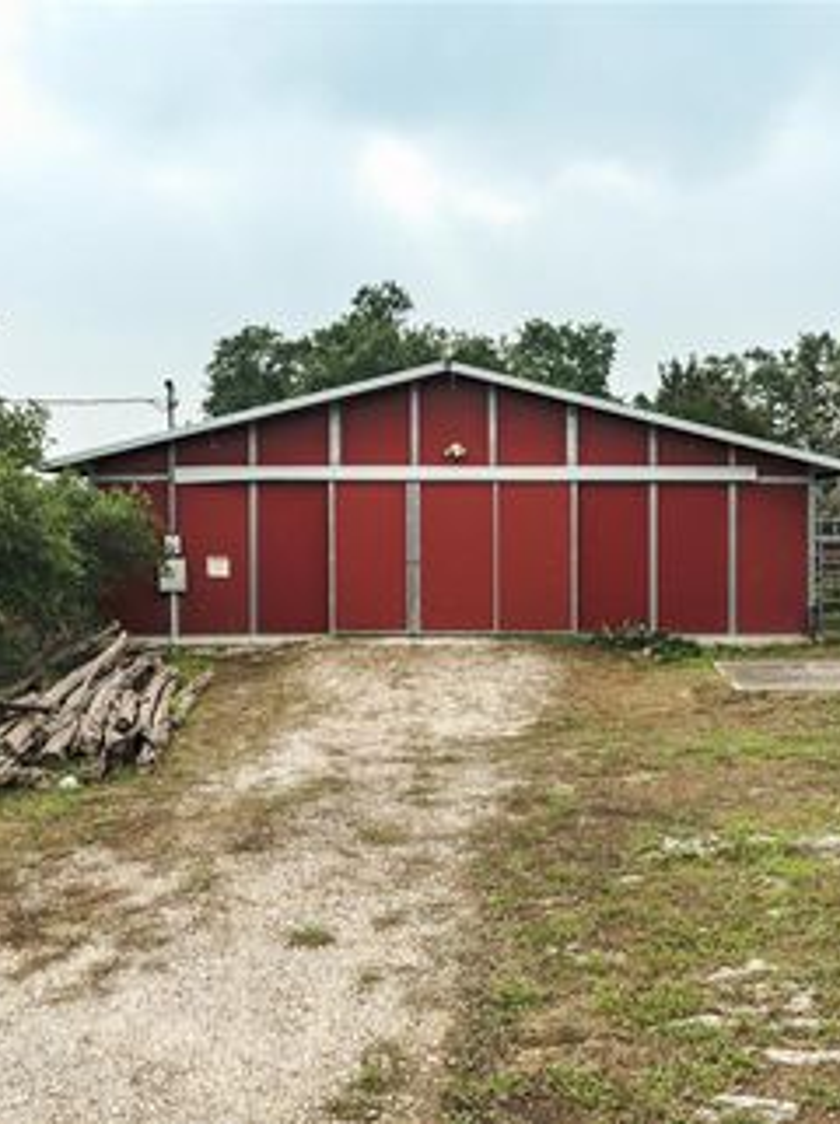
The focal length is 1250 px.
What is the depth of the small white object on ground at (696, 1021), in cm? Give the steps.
Endpoints: (670, 1021), (733, 1023)
Actual span: about 21.5 cm
Span in the image = sqrt((733 - 670)^2 + (1023 - 1021)^2) = 63 px
Depth = focal length * actual span / span in the image = 1250 * 21.5 / 63 = 426.6 cm
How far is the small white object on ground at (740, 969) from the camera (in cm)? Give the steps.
Endpoints: (706, 979), (771, 964)
Actual span: about 25.2 cm
Span in the image = sqrt((771 - 706)^2 + (979 - 964)^2) = 67 px
Depth = focal length * actual span / span in the image = 1250 * 25.2 / 67 = 470.1 cm
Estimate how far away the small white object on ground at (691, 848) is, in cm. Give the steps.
Endpoints: (659, 845), (716, 847)
Actual span: about 30.4 cm
Span in the image = sqrt((716 - 659)^2 + (847 - 845)^2) = 57 px
Depth = focal length * actual span / span in the image = 1250 * 30.4 / 57 = 666.7 cm
